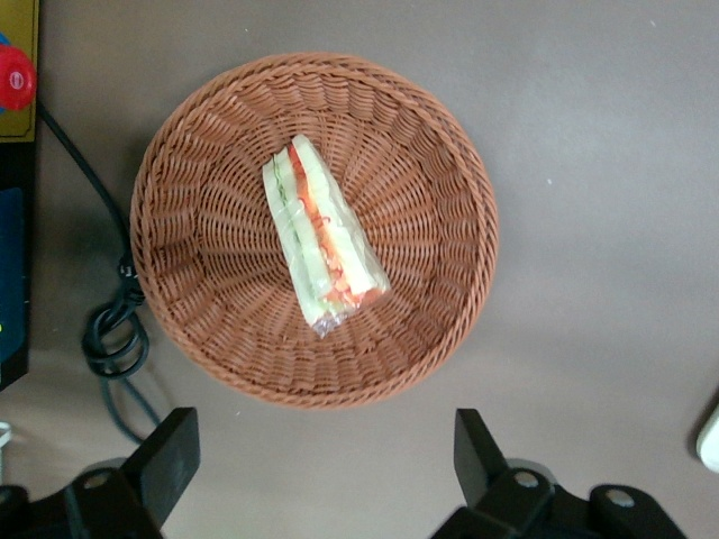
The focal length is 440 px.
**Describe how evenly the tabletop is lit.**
The lighting is soft and fairly even, with slightly darker areas towards the upper left.

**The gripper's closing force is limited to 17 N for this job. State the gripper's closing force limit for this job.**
17 N

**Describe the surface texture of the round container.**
It has a woven texture, with strands radiating out from the centre to a braided rim.

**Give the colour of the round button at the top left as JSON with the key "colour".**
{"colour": "red"}

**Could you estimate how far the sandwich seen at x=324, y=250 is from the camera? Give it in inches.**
11.4in

